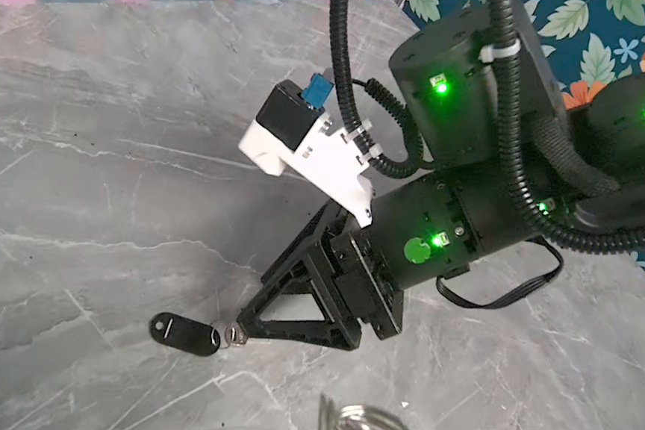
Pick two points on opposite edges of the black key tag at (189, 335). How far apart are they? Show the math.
Actual size ≈ 5.0 cm
Edge pixels: (149, 323), (218, 345)
Size in the image = √((218 − 149)² + (345 − 323)²) = 72 px
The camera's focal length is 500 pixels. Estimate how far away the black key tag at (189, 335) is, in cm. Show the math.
Depth = focal length × actual size ÷ size in the image = 500 × 5.0 ÷ 72 = 34.7 cm
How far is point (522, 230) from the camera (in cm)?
26.7
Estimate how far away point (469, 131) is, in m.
0.247
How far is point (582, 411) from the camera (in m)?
0.465
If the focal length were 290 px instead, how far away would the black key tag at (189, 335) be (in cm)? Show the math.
Depth = focal length × actual size ÷ size in the image = 290 × 5.0 ÷ 72 = 20.1 cm
